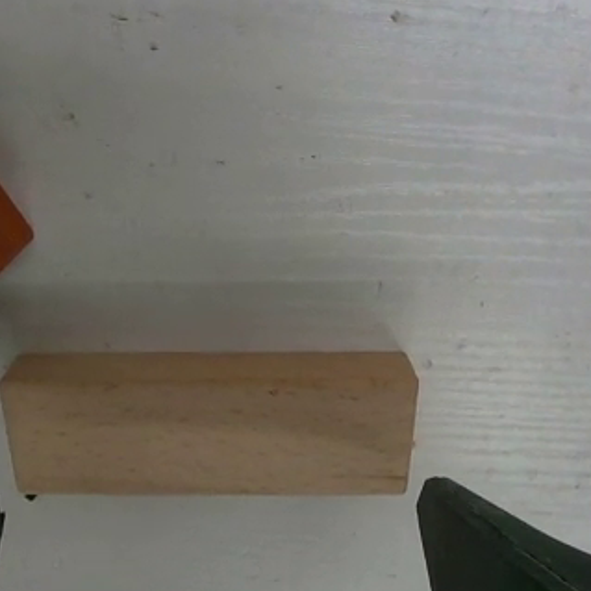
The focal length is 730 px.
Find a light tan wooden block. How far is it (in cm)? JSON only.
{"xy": [100, 423], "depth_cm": 16.0}
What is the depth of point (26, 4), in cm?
13.3
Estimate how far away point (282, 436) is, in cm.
16.0
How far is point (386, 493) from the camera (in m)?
0.17
